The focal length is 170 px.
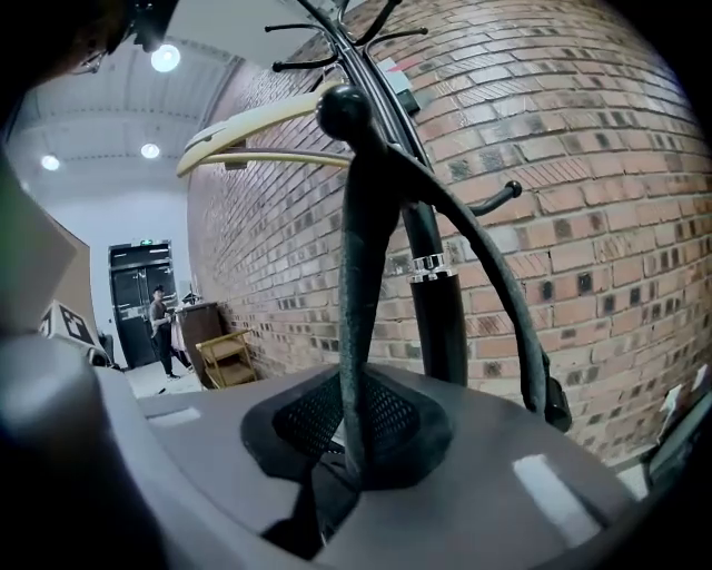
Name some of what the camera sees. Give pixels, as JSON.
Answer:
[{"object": "person", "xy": [162, 324]}, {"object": "ball-tipped hook", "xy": [340, 108]}]

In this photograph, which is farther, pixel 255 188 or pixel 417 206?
pixel 255 188

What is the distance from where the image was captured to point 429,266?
14.8 centimetres

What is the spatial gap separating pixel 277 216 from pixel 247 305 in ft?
2.321

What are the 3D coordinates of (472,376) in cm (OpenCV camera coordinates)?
(29.8, 24.0, 34.9)

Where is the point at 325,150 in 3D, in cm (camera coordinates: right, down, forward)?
(-10.8, -46.6, 49.6)

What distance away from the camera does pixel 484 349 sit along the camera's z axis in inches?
12.92

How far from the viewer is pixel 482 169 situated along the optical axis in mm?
273

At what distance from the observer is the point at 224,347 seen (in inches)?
39.41

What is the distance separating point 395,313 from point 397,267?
0.409 ft

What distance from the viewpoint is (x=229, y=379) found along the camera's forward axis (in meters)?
1.045

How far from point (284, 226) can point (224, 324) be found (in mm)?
1537

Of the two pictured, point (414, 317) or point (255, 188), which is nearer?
point (414, 317)

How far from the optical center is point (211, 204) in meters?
1.439

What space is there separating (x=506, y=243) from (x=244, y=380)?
1.673 meters

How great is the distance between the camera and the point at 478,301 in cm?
32.7

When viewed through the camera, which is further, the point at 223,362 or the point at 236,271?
the point at 223,362

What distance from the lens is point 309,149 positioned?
53.4 cm
